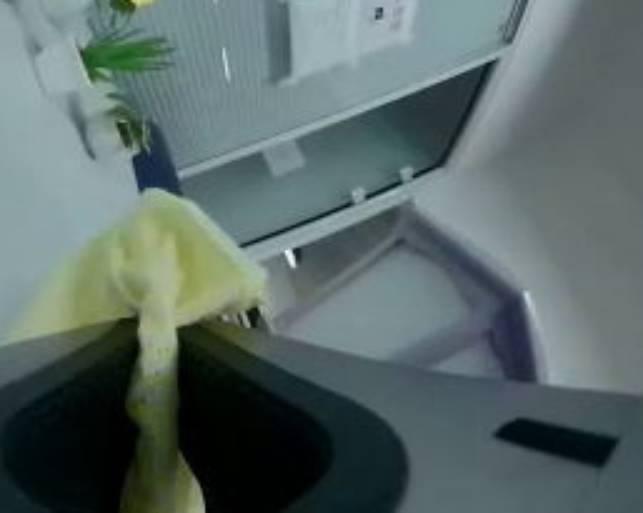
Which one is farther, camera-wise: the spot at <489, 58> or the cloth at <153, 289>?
the spot at <489, 58>
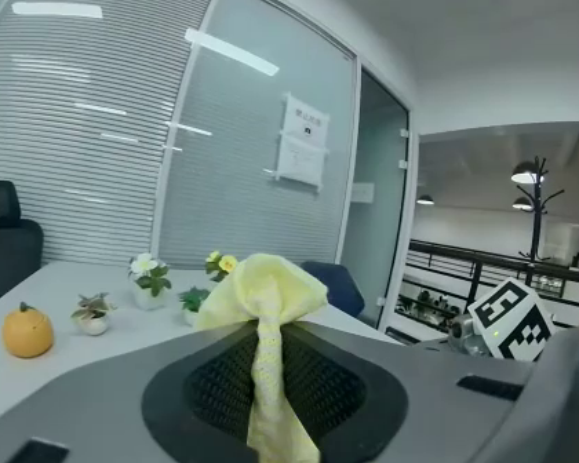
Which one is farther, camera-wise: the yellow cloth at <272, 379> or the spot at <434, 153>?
the spot at <434, 153>
